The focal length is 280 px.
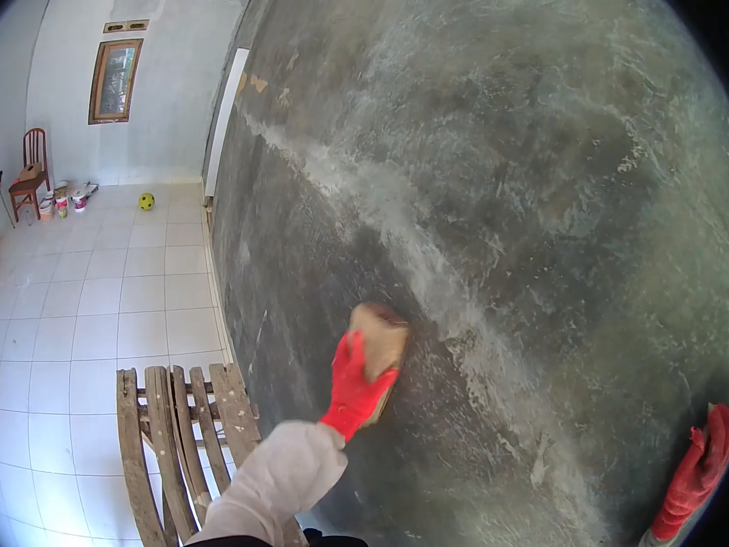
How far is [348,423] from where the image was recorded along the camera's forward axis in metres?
0.397

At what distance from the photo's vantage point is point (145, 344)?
1.442m

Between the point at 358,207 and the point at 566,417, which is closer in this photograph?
the point at 566,417

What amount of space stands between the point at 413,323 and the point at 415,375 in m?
0.084

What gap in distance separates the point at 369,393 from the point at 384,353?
7.1 centimetres

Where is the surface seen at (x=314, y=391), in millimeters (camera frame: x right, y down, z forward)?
(-130, 314, 694)

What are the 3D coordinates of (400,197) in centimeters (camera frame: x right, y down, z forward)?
(5.9, -12.0, 42.9)

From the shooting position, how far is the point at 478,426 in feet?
1.053

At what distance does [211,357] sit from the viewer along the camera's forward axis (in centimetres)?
166.1

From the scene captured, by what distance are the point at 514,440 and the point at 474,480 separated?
0.351 feet

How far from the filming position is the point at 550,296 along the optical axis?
0.840 feet

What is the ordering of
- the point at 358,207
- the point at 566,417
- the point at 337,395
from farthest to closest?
the point at 358,207 → the point at 337,395 → the point at 566,417

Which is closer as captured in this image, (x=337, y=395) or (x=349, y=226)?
(x=337, y=395)

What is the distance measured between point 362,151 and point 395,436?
53.7 cm

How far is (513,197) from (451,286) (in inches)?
5.65

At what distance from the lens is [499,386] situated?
0.997ft

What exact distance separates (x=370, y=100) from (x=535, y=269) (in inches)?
16.40

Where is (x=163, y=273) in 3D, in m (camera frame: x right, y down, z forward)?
(-1.707, -0.012, 1.937)

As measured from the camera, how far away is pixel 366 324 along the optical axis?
0.439 metres

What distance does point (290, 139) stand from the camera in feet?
2.489

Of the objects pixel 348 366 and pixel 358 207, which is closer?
pixel 348 366

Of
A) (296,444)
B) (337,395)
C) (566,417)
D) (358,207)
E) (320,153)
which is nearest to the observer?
(566,417)

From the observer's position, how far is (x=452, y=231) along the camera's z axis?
0.358 metres
